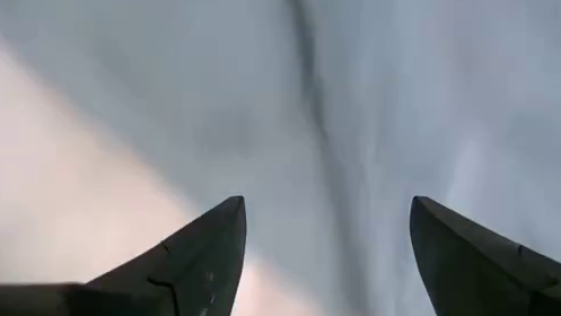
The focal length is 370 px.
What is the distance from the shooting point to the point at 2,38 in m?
0.207

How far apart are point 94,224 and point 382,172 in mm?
190

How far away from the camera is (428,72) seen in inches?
9.76

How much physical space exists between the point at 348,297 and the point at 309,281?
0.032 metres

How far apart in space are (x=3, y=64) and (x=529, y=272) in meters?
0.258

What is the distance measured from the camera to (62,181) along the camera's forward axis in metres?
0.224

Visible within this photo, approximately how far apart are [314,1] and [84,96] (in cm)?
15.2

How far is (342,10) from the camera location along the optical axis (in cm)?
23.4

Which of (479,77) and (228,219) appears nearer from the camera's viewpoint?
(228,219)

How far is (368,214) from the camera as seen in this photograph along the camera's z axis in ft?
0.840

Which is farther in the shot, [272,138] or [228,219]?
[272,138]

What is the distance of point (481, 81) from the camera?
0.253m

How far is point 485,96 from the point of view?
0.838 ft

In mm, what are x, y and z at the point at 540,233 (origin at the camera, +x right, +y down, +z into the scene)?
(205, 59, 279)

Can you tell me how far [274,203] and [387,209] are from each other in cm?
8.1

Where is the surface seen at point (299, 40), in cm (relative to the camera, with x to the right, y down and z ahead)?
(1.3, -7.6, 23.3)

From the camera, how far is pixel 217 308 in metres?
0.080

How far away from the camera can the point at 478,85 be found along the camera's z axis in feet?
0.831

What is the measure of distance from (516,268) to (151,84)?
0.690 feet

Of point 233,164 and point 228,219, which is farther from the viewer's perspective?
point 233,164

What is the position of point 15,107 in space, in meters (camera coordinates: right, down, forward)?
(-0.152, -0.029, 0.214)
